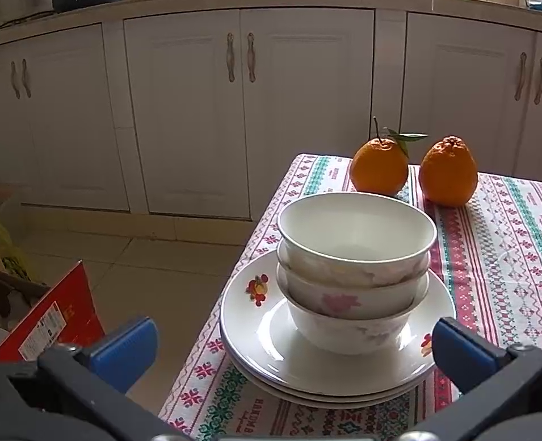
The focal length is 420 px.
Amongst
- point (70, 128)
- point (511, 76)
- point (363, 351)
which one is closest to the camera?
point (363, 351)

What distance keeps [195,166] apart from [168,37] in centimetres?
42.1

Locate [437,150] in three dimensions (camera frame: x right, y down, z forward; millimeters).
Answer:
(215, -90, 513)

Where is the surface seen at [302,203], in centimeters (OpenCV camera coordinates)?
(2.3, -1.2, 31.2)

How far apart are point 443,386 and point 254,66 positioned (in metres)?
1.045

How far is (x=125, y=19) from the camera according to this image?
3.714 feet

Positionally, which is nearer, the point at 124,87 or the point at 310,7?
the point at 310,7

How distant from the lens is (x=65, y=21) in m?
1.151

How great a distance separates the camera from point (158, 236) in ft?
4.955

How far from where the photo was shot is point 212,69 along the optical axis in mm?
1177

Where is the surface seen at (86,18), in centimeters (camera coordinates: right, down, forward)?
(-59.1, -63.3, 113.8)

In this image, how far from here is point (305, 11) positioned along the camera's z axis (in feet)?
3.428

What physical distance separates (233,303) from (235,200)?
1067 millimetres

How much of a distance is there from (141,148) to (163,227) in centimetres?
30.2

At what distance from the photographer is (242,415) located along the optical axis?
283 mm

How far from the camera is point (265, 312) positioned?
34.9cm

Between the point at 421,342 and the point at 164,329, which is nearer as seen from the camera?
the point at 421,342

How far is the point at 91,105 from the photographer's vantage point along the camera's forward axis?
130.2cm

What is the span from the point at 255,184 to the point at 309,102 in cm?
32.4

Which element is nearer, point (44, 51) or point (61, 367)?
point (61, 367)

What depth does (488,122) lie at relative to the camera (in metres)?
1.093

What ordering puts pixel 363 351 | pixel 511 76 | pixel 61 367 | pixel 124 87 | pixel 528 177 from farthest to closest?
pixel 124 87
pixel 528 177
pixel 511 76
pixel 363 351
pixel 61 367

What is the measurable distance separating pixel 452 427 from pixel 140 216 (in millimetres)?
1511
